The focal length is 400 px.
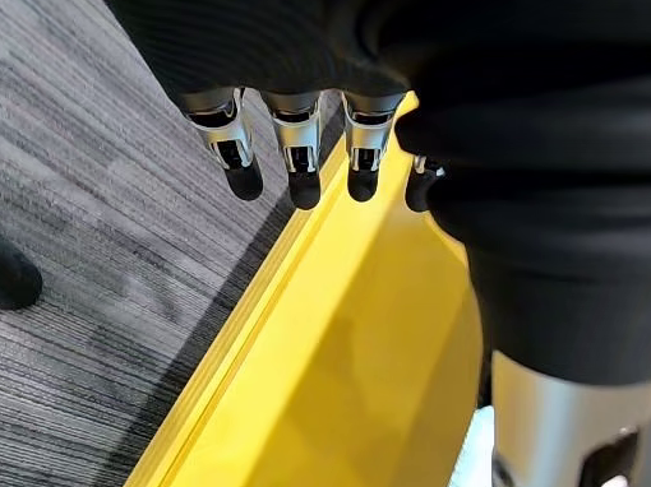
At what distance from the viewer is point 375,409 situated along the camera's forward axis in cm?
51.1

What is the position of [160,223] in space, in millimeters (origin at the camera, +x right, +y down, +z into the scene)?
(-240, -27, 589)

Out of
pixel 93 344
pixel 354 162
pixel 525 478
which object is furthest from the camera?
pixel 93 344

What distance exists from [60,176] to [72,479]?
0.384 metres

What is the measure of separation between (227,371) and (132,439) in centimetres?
25.3

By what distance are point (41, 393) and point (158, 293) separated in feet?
0.597

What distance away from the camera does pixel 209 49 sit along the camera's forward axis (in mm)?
83

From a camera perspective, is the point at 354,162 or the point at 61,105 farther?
the point at 61,105

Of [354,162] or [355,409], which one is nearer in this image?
[354,162]

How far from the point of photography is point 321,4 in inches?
2.58

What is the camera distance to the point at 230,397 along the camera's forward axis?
39.1 cm

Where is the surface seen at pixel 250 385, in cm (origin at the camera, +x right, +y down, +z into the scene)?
(-7.9, 15.0, 40.8)

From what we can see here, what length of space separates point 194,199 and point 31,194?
0.660ft

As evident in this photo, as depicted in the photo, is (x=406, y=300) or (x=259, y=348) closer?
(x=259, y=348)

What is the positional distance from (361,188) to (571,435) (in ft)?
0.471

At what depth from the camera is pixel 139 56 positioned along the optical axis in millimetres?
602

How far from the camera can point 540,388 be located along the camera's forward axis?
6.2cm

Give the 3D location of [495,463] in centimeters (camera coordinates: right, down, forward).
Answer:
(3.4, 4.4, 7.5)

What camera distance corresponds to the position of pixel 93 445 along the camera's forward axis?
49.6 centimetres

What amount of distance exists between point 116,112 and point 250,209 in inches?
9.00

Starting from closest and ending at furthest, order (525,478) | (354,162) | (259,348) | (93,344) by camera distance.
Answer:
(525,478) → (354,162) → (259,348) → (93,344)

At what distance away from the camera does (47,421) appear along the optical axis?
0.471 meters

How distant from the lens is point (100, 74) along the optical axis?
1.876 feet
